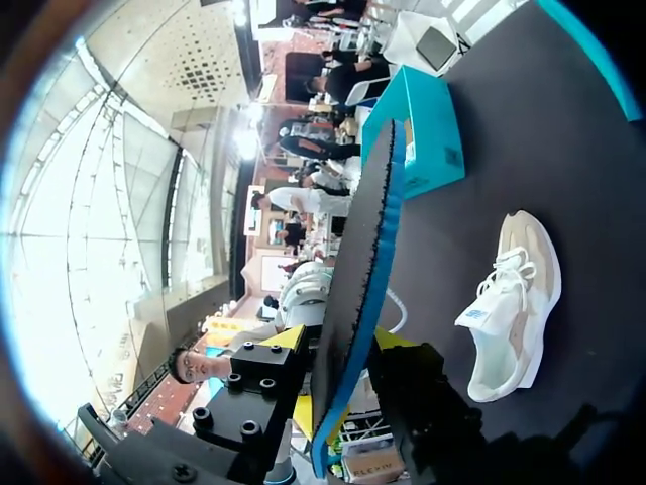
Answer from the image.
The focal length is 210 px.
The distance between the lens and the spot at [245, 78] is 4.3m.
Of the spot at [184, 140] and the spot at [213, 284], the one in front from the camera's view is the spot at [184, 140].
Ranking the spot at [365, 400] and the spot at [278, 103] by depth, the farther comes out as the spot at [278, 103].
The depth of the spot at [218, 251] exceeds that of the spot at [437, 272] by 5.3m.
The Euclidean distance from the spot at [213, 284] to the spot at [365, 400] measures 6.1m.
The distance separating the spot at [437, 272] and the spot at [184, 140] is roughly 6.5m.
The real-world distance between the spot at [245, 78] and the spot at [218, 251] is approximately 5.3m.
